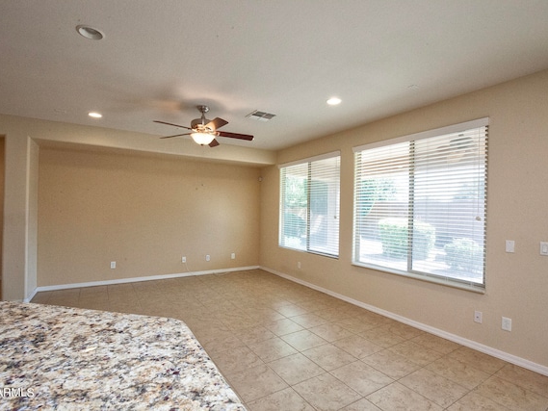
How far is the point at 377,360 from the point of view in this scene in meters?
2.77

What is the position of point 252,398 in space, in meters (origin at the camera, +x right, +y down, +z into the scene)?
(-0.16, 1.49, 2.19)

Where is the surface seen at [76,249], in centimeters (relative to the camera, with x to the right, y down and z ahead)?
(-353, 79, 505)

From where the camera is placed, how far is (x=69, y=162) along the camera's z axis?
197 inches

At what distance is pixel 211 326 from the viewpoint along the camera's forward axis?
3.51 meters

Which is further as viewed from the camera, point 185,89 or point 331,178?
point 331,178

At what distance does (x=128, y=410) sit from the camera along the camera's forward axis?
639 mm

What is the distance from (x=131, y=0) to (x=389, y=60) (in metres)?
2.03

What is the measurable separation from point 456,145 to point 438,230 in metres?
0.99

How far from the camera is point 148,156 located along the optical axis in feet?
18.0

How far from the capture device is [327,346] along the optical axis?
3029mm

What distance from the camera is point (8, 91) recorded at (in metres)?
3.19

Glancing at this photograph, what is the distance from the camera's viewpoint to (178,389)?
0.73 m

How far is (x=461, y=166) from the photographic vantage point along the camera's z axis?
10.4ft

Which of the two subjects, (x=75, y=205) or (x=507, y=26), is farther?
(x=75, y=205)

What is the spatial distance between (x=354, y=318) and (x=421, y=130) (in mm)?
2577

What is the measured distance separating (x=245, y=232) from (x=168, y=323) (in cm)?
565

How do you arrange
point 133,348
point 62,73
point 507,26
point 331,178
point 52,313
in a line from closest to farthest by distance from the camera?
point 133,348 < point 52,313 < point 507,26 < point 62,73 < point 331,178

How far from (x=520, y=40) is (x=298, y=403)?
323 cm

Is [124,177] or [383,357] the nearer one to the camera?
[383,357]

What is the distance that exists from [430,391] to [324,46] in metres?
2.92

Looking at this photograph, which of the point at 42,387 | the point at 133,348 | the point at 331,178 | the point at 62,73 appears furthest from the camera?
the point at 331,178

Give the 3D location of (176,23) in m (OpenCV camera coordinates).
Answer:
(-0.70, -1.31, 2.04)
